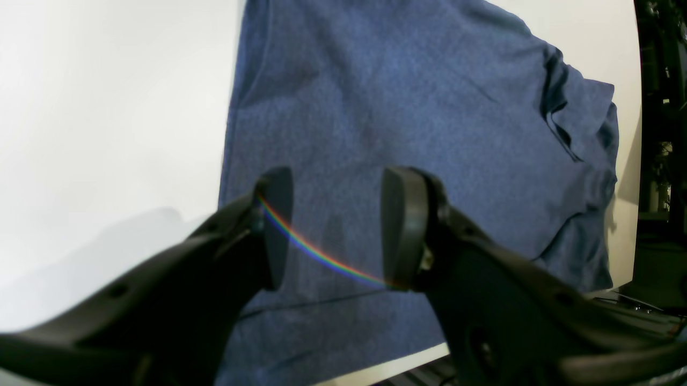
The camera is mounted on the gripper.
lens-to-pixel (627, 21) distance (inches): 20.9
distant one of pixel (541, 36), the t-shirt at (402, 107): pixel (541, 36)
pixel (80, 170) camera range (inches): 6.5
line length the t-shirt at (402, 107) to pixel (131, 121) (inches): 8.2
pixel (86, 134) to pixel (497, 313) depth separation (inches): 3.9
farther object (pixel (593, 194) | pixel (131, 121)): pixel (593, 194)
